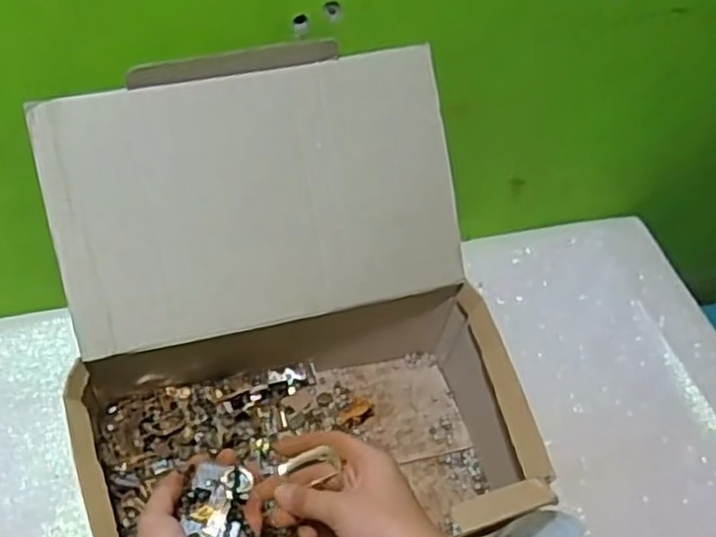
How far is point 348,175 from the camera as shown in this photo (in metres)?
0.626

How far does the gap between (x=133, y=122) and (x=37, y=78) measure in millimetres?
73

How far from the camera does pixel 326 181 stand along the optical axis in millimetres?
621

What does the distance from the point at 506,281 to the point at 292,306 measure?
0.936ft

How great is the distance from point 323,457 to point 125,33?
331mm

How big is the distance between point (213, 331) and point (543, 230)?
1.377 ft

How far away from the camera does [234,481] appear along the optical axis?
1.606 feet

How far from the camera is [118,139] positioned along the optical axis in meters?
0.572

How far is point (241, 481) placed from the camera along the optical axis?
49.4cm

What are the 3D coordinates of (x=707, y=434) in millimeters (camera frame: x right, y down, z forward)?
(304, 149, 689)

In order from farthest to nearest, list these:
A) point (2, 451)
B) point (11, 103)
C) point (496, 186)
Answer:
point (496, 186) > point (2, 451) > point (11, 103)

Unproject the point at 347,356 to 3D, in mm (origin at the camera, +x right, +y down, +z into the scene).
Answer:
(-11, 83, 702)

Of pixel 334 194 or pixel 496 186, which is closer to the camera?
pixel 334 194

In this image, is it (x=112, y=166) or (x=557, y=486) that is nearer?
(x=112, y=166)

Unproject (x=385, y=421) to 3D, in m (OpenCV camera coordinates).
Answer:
(0.023, 0.137, 0.667)

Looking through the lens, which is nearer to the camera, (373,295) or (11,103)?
(11,103)

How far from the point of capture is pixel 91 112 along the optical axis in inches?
22.22

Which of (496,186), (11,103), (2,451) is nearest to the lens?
(11,103)

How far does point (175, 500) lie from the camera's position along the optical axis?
18.79 inches

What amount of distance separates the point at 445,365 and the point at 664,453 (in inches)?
7.92

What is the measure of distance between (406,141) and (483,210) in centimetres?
19.2

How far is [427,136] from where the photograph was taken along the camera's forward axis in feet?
2.098

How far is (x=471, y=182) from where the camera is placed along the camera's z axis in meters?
0.777
